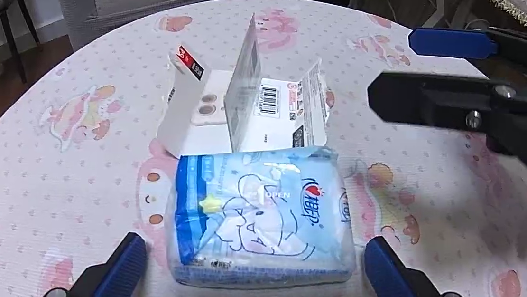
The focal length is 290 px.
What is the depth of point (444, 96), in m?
0.076
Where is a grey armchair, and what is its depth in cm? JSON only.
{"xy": [101, 1], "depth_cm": 68.4}
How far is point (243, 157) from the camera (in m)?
0.125
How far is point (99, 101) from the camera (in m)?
0.169
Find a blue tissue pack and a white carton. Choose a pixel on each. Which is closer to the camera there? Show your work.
Blue tissue pack: pixel (264, 218), depth ≈ 10.9 cm
White carton: pixel (291, 106), depth ≈ 17.5 cm
Compare the depths: 10.9 < 17.5
Closer: blue tissue pack
